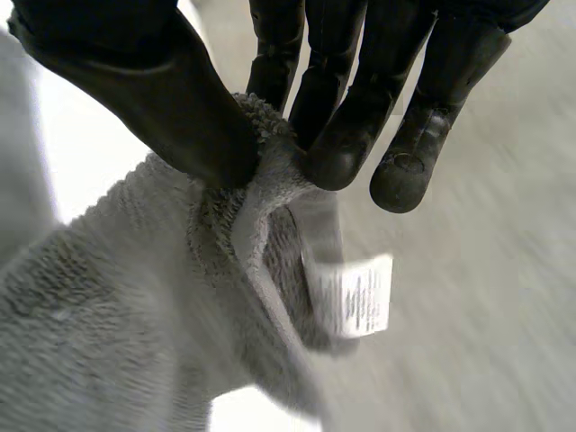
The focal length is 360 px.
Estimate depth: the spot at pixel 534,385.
47.7 centimetres
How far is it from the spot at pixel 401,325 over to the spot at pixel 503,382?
15.0 centimetres
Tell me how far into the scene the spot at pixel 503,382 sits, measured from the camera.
49.1 centimetres
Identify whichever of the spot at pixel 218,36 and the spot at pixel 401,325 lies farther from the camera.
the spot at pixel 218,36
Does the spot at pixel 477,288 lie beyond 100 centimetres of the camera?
no
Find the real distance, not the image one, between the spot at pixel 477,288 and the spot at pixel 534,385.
14.1 centimetres
